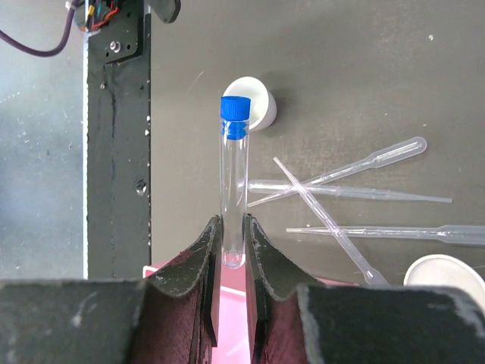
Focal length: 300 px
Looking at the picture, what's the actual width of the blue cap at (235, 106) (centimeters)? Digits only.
1.2

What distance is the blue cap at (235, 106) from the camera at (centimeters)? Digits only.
12.0

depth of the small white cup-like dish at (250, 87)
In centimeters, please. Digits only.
25.1

